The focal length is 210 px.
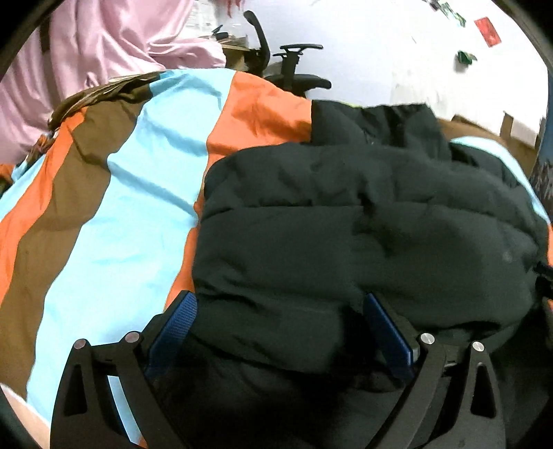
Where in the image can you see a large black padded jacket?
[362,234]

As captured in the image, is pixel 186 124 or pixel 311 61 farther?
pixel 311 61

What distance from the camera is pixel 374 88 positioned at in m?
1.340

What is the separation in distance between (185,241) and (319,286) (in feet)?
0.559

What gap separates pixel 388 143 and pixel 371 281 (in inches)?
9.91

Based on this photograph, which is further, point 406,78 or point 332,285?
point 406,78

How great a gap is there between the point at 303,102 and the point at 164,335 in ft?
1.429

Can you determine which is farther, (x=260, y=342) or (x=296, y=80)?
(x=296, y=80)

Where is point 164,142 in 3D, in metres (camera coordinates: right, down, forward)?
(-0.217, -0.171, 0.329)

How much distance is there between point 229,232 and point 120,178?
11.36 inches

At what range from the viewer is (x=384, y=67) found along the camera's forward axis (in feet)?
3.867

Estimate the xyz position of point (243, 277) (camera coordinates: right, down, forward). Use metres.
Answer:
(-0.024, 0.030, 0.136)

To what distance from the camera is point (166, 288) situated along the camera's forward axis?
0.606 feet

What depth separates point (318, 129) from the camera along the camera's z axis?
273 millimetres

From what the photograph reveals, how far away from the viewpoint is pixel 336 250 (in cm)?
13.4

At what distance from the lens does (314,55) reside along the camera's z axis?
4.049 ft

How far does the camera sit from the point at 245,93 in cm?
37.0

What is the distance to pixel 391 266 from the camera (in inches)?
4.73
